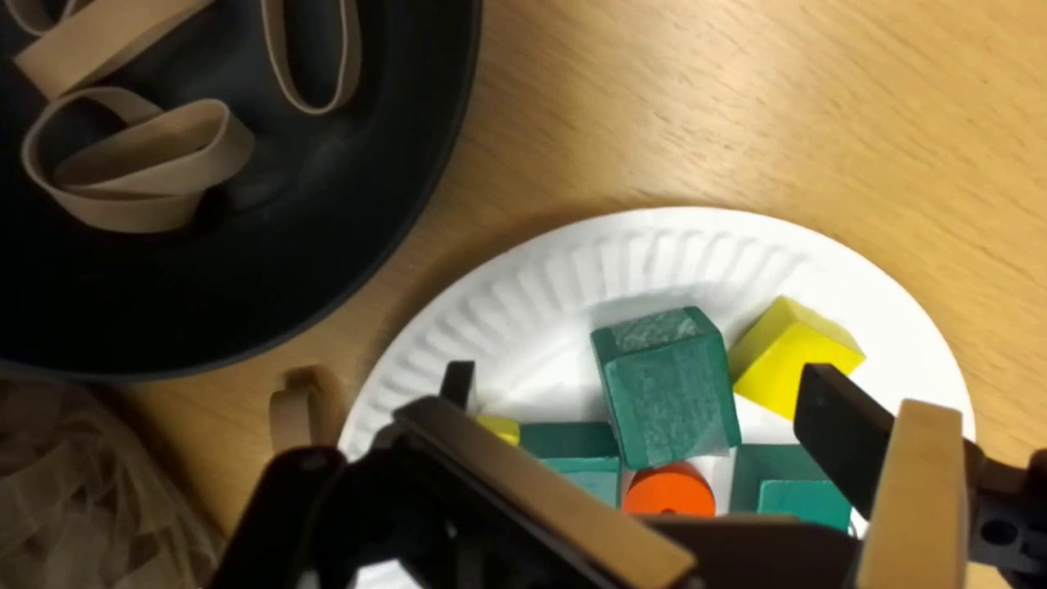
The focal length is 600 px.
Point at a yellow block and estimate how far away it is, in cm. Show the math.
Location: (794, 338)
Edges: (753, 401), (828, 320)
Span in the image = sqrt((828 - 753)**2 + (401 - 320)**2) = 110 px
Actual span ~ 3.5 cm
Depth = focal length * actual span / span in the image = 600 * 3.5 / 110 = 19.1 cm
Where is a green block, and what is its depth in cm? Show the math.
Location: (659, 350)
Edges: (651, 315), (686, 457)
Span in the image = sqrt((686 - 651)**2 + (457 - 315)**2) = 146 px
Actual span ~ 4.6 cm
Depth = focal length * actual span / span in the image = 600 * 4.6 / 146 = 18.9 cm
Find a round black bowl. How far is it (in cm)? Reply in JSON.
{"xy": [132, 307], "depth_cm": 16.3}
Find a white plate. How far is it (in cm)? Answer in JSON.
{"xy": [631, 264], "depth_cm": 19.1}
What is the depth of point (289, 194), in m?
0.190
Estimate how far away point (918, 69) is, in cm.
18.7
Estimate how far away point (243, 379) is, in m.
0.209
